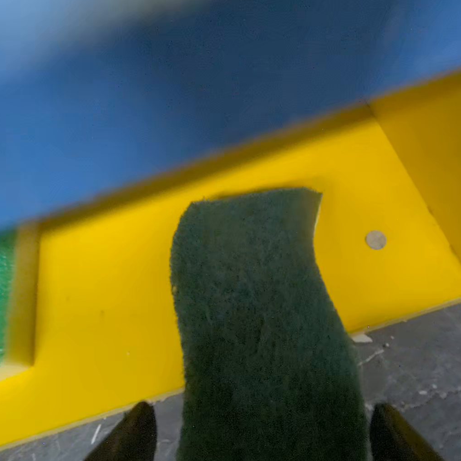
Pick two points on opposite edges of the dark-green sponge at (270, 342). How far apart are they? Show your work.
Real size ≈ 6.5 cm
Opposite edges: (181, 342), (350, 343)
Apparent size = √((350 - 181)² + (343 - 342)²) = 169 px
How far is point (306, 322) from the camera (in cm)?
11.7
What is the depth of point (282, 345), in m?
0.116
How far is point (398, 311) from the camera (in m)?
0.135
